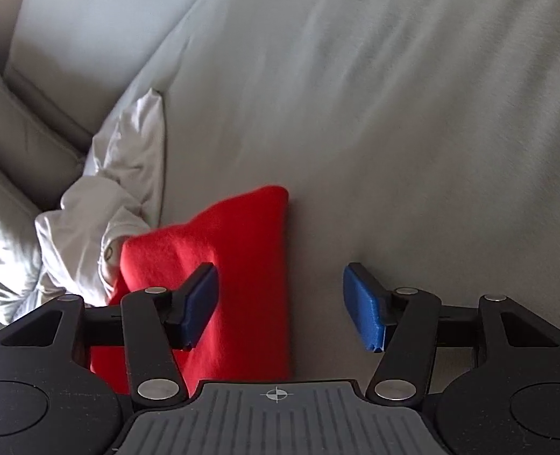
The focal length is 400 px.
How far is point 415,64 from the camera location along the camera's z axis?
0.162 meters

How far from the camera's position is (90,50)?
583 mm

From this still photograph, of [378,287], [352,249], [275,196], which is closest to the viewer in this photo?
[378,287]

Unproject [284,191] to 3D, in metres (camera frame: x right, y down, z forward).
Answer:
(0.002, -0.018, 0.206)

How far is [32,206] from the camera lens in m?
0.772

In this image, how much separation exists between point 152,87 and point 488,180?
419 mm

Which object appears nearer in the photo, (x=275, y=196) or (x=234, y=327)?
(x=234, y=327)

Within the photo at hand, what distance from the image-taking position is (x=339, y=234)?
0.179m

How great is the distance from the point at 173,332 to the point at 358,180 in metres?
0.112

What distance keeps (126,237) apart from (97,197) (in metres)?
0.135

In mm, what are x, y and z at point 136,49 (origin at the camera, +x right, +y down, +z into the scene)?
(-228, -276, 561)

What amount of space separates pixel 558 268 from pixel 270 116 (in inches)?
7.60

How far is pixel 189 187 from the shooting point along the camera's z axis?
0.321 metres

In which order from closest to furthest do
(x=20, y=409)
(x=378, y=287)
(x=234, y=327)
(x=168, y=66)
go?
(x=20, y=409), (x=378, y=287), (x=234, y=327), (x=168, y=66)

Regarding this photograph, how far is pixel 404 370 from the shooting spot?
6.6cm

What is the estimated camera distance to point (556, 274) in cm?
10.2

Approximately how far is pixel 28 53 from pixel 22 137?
7.25 inches

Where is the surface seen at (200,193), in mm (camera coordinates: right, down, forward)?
(-61, -26, 303)

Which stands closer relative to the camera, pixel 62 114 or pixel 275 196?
pixel 275 196

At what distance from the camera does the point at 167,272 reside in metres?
0.195

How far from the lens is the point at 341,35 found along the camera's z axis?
20.7 cm

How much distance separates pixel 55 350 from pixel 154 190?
320 millimetres

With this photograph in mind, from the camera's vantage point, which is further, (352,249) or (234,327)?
(352,249)
